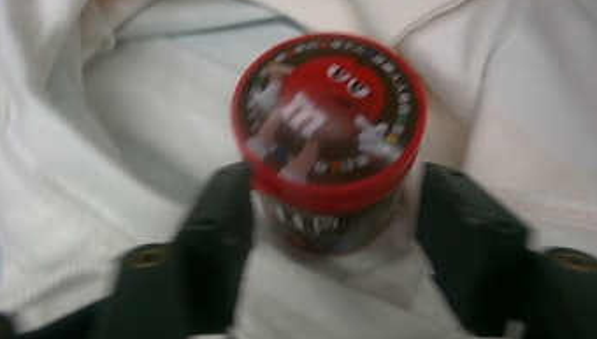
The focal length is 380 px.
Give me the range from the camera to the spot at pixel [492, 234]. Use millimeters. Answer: 69 millimeters
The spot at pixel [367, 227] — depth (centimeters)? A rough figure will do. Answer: 12 centimeters
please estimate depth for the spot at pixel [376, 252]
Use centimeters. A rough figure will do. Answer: 15 centimeters
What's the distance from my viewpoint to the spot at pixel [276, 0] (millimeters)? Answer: 234 millimeters
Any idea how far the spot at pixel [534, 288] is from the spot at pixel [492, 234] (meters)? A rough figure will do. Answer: 0.01 meters
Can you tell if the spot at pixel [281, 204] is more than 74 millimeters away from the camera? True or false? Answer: true
